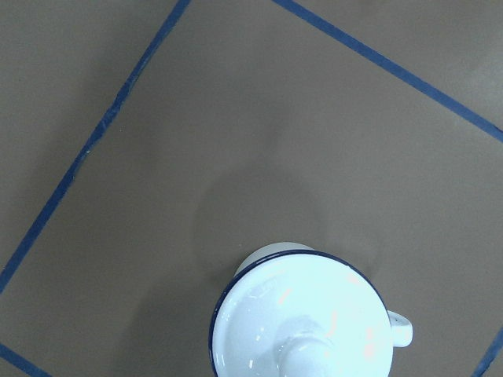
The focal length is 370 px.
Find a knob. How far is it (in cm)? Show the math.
Position in the image: (302, 358)
Opposite edges: (280, 356), (335, 356)
Span in pixels = 335 - 280 = 55 px
True span ≈ 3.0 cm
Depth = focal length * true span / span in pixels = 370 * 3.0 / 55 = 20.2 cm
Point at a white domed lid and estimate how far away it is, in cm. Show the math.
Position in the image: (306, 310)
Opposite edges: (214, 309), (386, 309)
Span in pixels = 386 - 214 = 172 px
True span ≈ 10.2 cm
Depth = focal length * true span / span in pixels = 370 * 10.2 / 172 = 21.9 cm
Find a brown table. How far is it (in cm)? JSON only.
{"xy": [259, 118], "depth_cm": 32.3}
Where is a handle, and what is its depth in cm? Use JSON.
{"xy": [399, 327], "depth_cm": 25.7}
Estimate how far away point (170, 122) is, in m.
0.32
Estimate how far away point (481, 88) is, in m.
0.32
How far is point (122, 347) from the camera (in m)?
0.32
